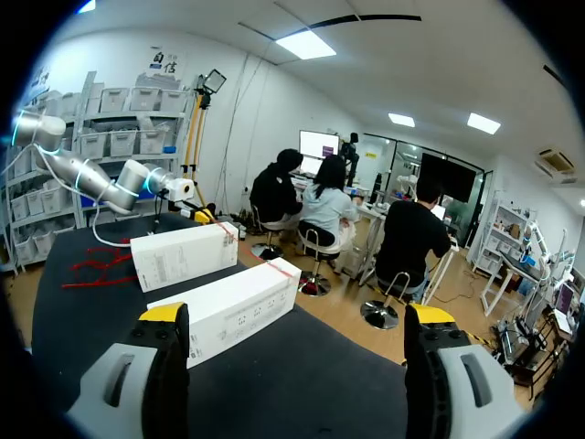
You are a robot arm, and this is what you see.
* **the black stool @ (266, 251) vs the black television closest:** The black television.
